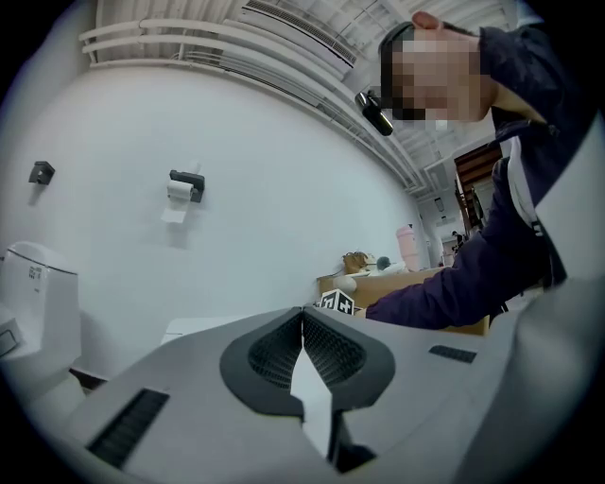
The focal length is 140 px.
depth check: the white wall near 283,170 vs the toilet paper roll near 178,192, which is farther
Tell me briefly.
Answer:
That would be the white wall.
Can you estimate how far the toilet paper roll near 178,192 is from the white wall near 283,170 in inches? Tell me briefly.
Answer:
I get 27.7 in.
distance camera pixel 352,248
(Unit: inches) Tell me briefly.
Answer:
The depth is 49.2 in.
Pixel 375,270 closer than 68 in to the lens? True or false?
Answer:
true
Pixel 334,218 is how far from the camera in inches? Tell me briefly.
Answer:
Estimated at 46.9 in.
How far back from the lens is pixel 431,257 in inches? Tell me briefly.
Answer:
Approximately 139.1 in.
